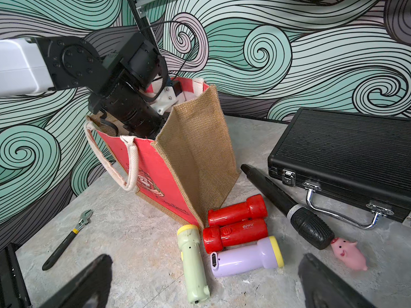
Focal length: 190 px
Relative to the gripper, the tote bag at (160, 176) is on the left.
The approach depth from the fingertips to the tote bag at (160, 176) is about 22 cm.
